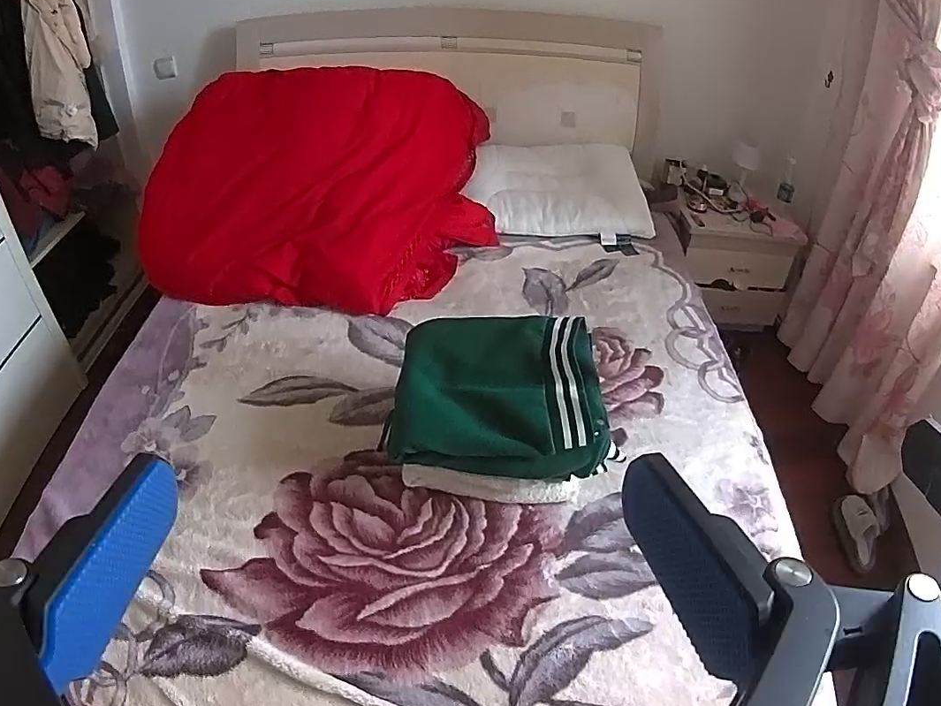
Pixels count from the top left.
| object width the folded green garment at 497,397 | 25.8cm |
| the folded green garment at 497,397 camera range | 66.8cm |
